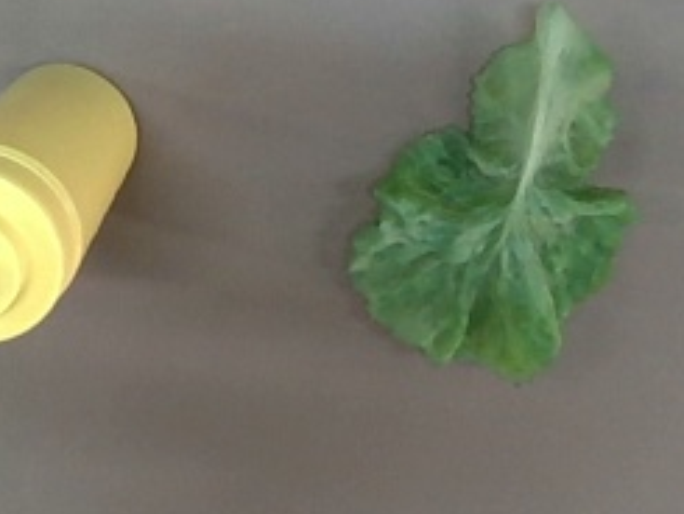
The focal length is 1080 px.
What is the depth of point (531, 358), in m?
0.51
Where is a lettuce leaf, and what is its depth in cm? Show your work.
Position in the image: (498, 219)
Edges: (416, 347), (604, 59)
Apparent size = √((604 - 416)² + (347 - 59)²) = 344 px
Physical size ≈ 15.4 cm
Distance = focal length · physical size / apparent size = 1080 · 15.4 / 344 = 48.3 cm
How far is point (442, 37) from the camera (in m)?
0.47
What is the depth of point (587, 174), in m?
0.49
